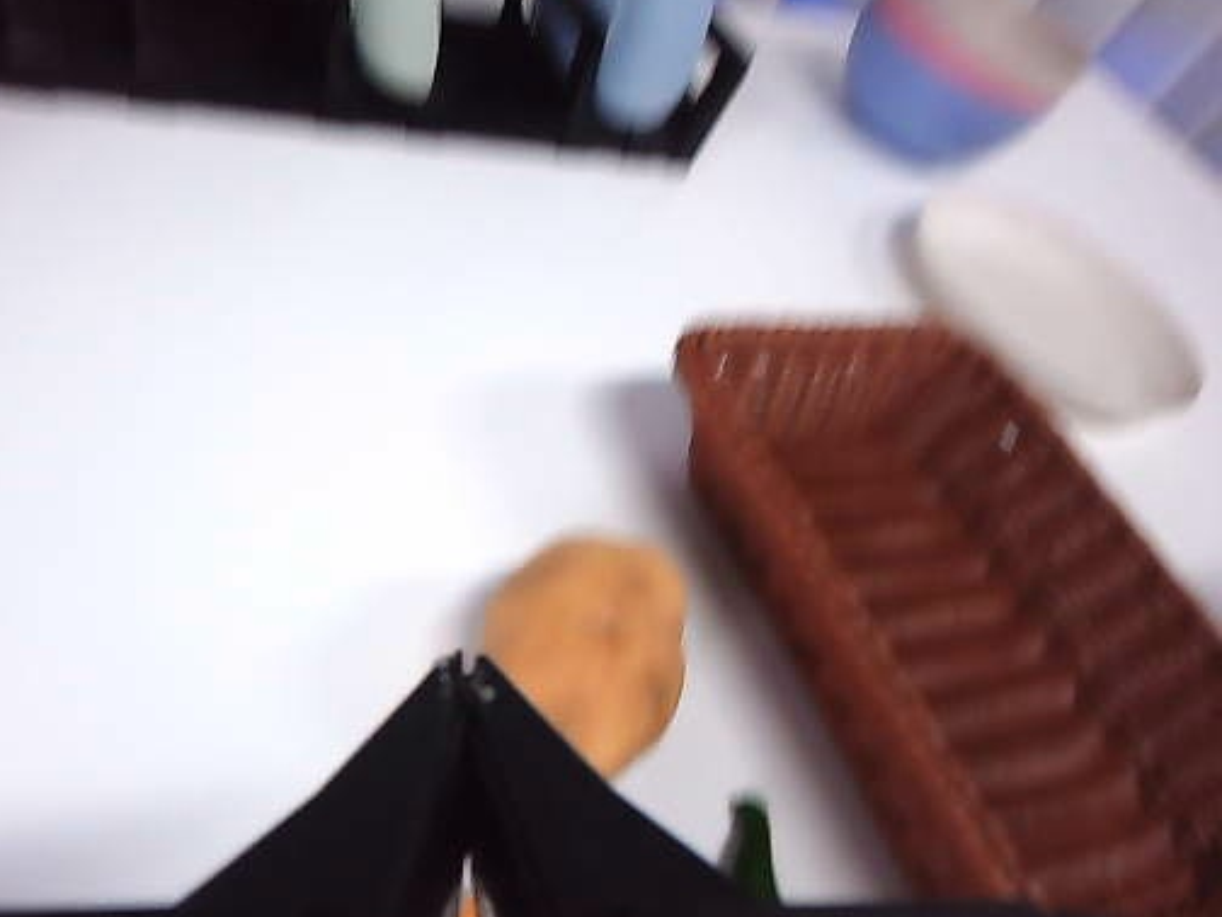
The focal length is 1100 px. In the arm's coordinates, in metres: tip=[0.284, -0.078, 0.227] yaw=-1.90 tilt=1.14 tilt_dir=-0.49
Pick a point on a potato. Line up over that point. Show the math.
Potato: pixel (587, 644)
Going straight down, the gripper lands: below the picture
Offset right in the picture ≈ 0.090 m
Offset up in the picture ≈ 0.120 m
Picture right, in the arm's axes = (cos(yaw), sin(yaw)) = (cos(-1.90), sin(-1.90)) = (-0.323, -0.946)
Picture up, in the arm's axes = (-sin(yaw), cos(yaw)) = (0.946, -0.323)
Move = offset right * picture right + offset up * picture up = 0.090 * (-0.323, -0.946) + 0.120 * (0.946, -0.323) = (0.084, -0.124) m
Target = tip + move = (0.284, -0.078) + (0.084, -0.124) = (0.368, -0.202) m
Length of the move = sqrt(0.084^2 + (-0.124)^2) = 0.150 m
Lined up before moving (within 0.02 m)? 0.150 >= 0.02, so no
